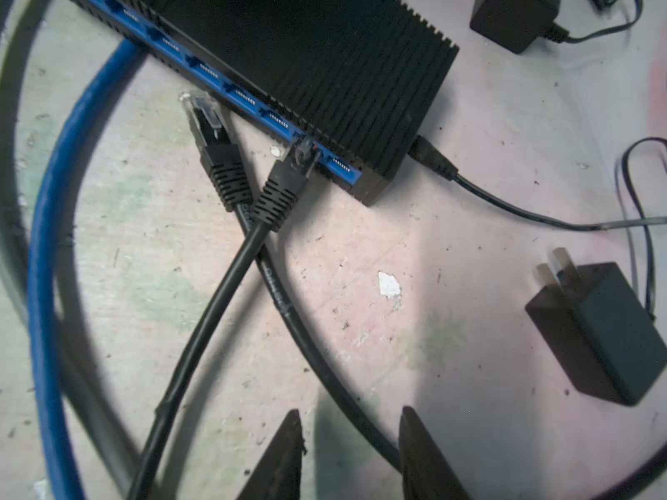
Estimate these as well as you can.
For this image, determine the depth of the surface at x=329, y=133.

10.1 cm

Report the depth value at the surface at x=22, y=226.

10.6 cm

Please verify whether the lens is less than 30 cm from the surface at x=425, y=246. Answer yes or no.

yes

